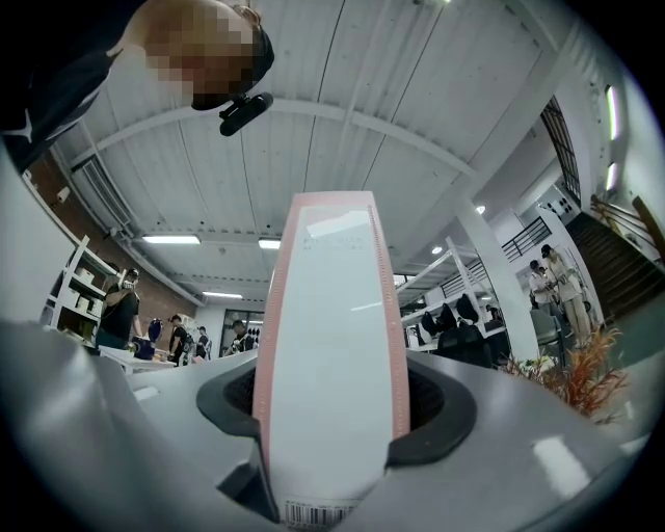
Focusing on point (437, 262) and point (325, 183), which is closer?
point (437, 262)

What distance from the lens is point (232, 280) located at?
4.04m

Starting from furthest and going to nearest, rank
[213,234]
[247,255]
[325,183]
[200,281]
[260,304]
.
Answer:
[260,304], [200,281], [247,255], [213,234], [325,183]

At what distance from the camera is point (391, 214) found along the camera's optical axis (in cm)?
228.1

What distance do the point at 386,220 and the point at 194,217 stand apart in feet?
10.23

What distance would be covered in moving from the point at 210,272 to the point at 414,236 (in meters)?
4.88

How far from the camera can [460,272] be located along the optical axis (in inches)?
48.04

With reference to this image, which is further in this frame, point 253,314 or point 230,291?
point 253,314

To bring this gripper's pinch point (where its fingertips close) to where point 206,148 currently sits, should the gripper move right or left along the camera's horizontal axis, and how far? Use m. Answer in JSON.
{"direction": "left", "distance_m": 1.380}

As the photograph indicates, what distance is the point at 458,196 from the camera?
1664 mm

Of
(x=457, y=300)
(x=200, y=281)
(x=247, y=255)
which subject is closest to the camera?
(x=457, y=300)

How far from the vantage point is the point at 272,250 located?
3014 millimetres

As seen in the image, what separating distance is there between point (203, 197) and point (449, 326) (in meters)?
3.35

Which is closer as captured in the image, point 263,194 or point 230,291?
point 263,194

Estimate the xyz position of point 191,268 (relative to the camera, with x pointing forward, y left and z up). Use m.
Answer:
(3.366, 3.676, 0.030)

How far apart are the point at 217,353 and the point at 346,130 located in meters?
6.34

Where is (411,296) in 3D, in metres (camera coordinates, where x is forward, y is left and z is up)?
(2.508, -1.385, -0.462)

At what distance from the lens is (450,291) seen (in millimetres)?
6359

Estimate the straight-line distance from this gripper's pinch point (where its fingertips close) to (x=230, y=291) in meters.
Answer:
5.34

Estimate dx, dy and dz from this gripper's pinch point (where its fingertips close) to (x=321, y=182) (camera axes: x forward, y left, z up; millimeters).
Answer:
(1689, 110, 1131)

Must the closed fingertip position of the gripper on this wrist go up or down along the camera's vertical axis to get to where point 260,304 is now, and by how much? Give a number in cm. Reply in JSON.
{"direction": "down", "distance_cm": 119.5}

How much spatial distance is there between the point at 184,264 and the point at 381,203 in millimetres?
4664

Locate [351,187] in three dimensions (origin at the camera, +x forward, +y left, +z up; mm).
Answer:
(1868, -263, 1049)

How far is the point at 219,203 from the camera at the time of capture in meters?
1.89

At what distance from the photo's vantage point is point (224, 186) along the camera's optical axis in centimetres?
168.3

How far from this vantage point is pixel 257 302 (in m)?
5.23

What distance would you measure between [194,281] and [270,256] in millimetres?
2800
